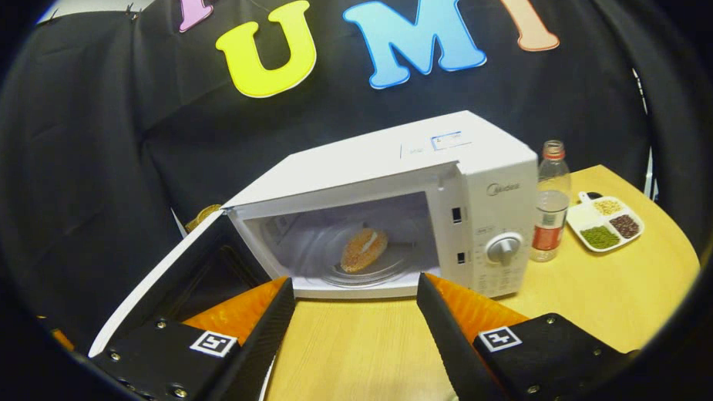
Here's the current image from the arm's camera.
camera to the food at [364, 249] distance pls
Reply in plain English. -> The food at [364, 249] sits 17.5 inches from the camera.
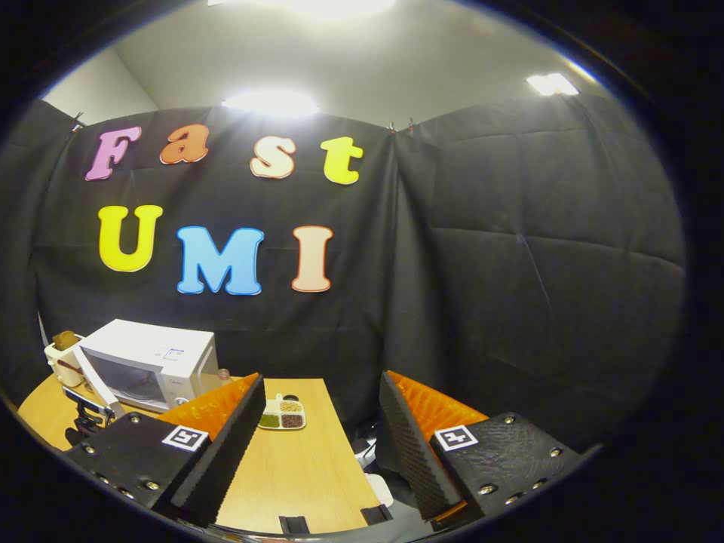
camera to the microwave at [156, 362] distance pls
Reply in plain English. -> The microwave at [156, 362] sits 15.5 inches from the camera.
